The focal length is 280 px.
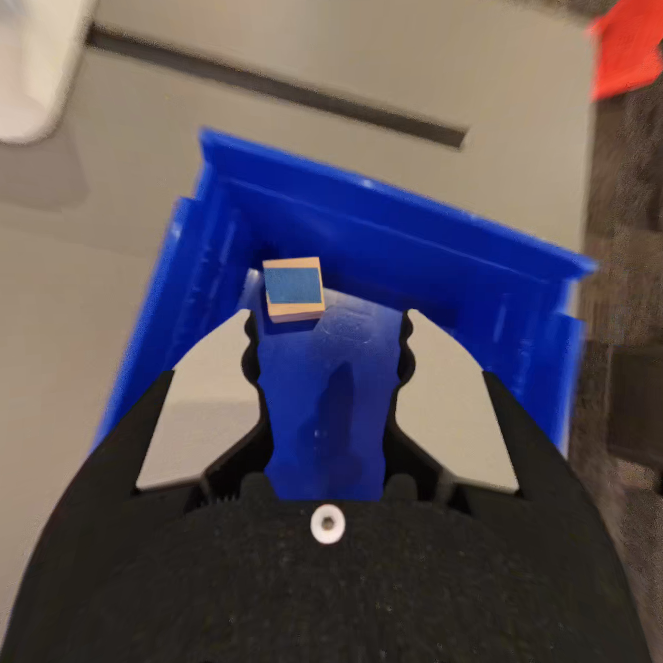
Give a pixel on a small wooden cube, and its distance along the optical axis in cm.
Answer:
(294, 289), 19.1 cm

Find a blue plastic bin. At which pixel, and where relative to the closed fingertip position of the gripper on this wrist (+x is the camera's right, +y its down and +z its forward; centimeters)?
(448, 258), offset (7.5, -3.7, 3.4)

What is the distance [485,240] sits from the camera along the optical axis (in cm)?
15.4

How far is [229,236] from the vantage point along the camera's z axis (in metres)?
0.17

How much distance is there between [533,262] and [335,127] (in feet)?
0.67

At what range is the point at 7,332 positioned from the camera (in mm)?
204

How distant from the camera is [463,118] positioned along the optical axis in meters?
0.27

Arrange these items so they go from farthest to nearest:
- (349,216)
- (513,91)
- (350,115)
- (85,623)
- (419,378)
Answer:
(513,91)
(350,115)
(349,216)
(419,378)
(85,623)

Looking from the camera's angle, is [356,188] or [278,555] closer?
[278,555]

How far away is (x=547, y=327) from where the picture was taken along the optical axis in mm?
159

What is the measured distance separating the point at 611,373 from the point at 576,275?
4.319 feet

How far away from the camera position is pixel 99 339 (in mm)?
211

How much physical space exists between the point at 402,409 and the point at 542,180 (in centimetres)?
32.1

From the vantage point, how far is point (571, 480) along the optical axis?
6.0cm

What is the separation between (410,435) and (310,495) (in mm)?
184

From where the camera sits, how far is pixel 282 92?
0.25 meters

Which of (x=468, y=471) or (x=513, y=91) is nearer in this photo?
(x=468, y=471)

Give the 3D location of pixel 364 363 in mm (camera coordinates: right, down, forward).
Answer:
(28, 27, 234)

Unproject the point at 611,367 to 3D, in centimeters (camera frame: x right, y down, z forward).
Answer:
(107.4, 13.7, 106.6)
